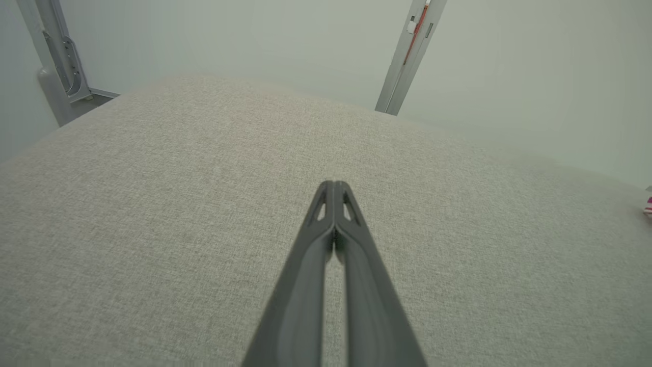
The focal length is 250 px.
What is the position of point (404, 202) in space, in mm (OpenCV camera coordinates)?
(78, 27, 252)

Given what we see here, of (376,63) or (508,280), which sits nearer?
(508,280)

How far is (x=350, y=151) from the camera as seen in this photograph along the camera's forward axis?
30.1 centimetres

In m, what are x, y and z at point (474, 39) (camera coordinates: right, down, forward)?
(0.372, -0.341, 0.612)

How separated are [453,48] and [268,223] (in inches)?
26.68

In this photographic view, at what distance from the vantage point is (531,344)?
0.568 ft

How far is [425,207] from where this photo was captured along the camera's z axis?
0.824ft

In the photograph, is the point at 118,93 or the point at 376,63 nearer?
the point at 376,63

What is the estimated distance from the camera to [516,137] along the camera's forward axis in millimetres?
751

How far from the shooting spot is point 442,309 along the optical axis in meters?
0.18

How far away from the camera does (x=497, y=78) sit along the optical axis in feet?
2.16

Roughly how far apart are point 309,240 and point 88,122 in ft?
1.12

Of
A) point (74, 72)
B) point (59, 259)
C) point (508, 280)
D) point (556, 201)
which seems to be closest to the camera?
point (59, 259)

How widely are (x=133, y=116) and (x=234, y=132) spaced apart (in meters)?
0.12

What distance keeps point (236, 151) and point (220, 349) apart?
0.18 meters

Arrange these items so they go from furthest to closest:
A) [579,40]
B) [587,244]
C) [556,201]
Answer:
[579,40], [556,201], [587,244]

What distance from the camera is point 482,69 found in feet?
2.14

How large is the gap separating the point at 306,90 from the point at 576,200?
64.7 centimetres

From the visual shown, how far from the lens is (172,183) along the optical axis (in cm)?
21.3

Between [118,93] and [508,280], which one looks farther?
[118,93]

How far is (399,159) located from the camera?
1.015 ft

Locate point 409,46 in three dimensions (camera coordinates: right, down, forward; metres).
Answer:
(0.214, -0.336, 0.640)

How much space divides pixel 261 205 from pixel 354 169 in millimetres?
110
